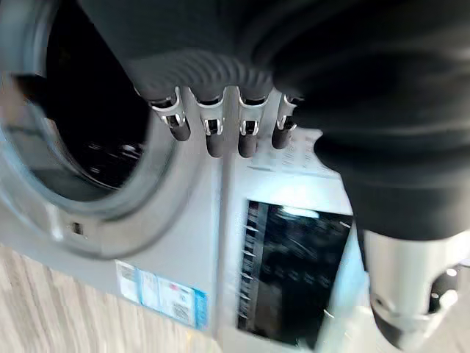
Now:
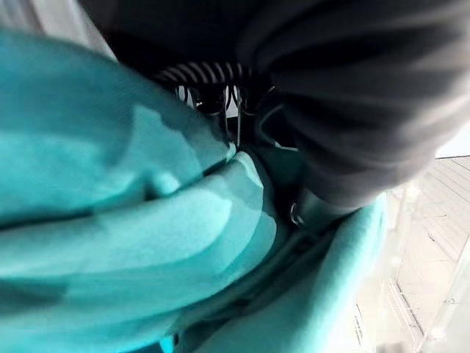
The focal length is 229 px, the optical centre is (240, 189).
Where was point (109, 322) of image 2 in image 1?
out of view
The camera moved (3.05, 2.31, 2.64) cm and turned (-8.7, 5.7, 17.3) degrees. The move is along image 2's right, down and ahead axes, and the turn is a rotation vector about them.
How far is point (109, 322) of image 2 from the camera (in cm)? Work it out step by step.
Same point in image 1: out of view, so can't triangulate
Estimated depth: about 9.1 cm
